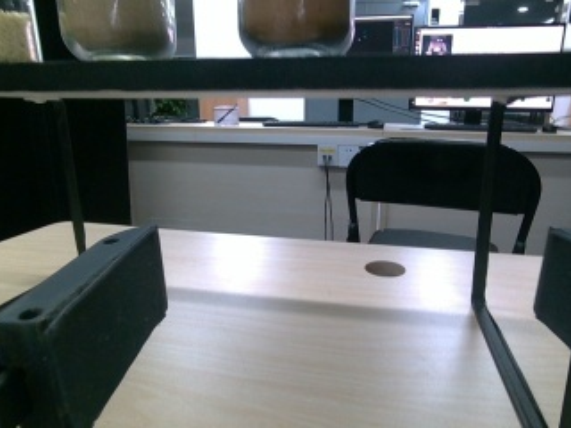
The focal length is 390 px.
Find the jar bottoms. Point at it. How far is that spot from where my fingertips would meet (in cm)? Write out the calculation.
Where the fingertips would meet: pixel (343, 234), depth ≈ 11.2 cm
Jar bottoms: pixel (295, 22), depth ≈ 17.7 cm
Ahead = object depth − fingertip depth = 17.7 − 11.2 = 6.5 cm
Right of the fingertips ≈ -1.7 cm
Down from the fingertips ≈ -9.4 cm
Straight-line distance = √(ahead² + right² + down²) = √(6.5² + (-1.7)² + (-9.4)²) = 11.6 cm
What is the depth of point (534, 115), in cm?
167.6
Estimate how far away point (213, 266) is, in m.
0.481
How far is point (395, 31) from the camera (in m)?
1.725
